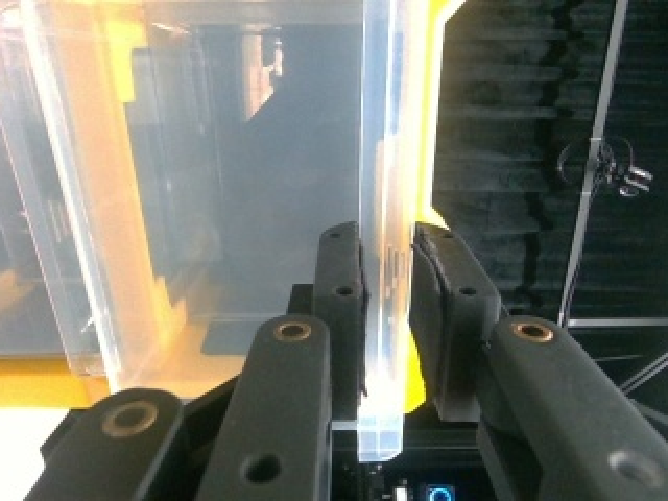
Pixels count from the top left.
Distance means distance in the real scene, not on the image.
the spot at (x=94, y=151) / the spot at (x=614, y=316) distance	2.499 m
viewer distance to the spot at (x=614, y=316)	2.150 m
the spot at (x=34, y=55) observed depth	0.123 m
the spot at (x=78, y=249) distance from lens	0.142 m
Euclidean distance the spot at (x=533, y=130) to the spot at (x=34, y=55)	1.995 m
